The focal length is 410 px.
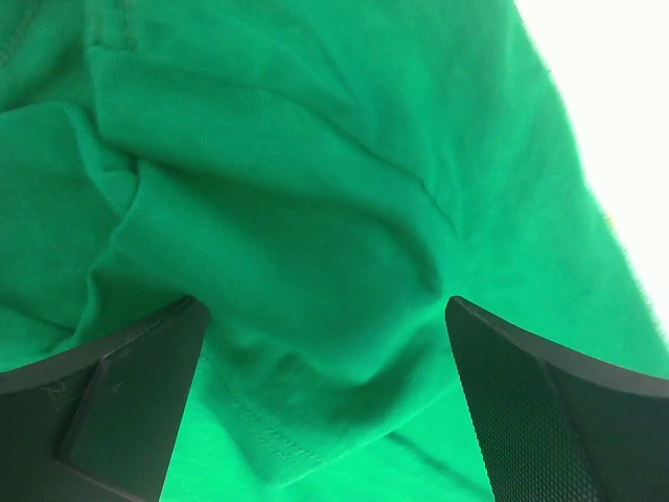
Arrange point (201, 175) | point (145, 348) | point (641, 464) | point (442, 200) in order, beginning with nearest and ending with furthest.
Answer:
point (641, 464), point (145, 348), point (201, 175), point (442, 200)

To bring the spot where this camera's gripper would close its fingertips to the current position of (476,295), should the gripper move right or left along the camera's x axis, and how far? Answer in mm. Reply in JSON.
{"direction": "right", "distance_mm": 61}

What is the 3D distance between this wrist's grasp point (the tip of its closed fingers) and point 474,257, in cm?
6.1

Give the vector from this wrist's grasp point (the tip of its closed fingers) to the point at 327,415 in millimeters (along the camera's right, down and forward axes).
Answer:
(2, 41, 1)

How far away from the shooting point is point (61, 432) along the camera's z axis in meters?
0.07

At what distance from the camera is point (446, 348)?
161 mm

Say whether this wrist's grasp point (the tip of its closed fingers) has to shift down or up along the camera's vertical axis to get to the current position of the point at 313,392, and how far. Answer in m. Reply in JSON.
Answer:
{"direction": "down", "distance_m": 0.032}

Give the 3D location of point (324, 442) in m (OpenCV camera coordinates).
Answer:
(-0.001, 0.069, 0.150)

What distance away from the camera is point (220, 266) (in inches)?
5.03

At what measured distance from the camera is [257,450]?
0.15 m

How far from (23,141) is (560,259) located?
0.631 ft

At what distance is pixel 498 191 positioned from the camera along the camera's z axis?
15.0 centimetres

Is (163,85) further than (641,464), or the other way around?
(163,85)

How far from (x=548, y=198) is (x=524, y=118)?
3.4 cm

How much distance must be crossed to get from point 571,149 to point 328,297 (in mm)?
106

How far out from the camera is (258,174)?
0.12 m

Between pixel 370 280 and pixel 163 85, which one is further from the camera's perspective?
pixel 370 280

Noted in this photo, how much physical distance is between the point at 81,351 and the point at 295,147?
0.08 meters

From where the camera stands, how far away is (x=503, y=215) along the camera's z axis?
0.15 meters

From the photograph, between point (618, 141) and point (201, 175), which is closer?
point (201, 175)

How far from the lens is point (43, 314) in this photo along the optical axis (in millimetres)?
126

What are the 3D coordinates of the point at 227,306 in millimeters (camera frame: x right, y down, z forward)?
(-33, 17, 136)

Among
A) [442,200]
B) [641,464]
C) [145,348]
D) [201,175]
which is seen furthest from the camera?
[442,200]

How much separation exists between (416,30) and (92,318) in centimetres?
13.2

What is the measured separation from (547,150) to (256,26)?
0.358 feet

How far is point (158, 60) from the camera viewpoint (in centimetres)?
11.2

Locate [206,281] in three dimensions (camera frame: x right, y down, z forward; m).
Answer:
(-0.038, 0.008, 0.129)
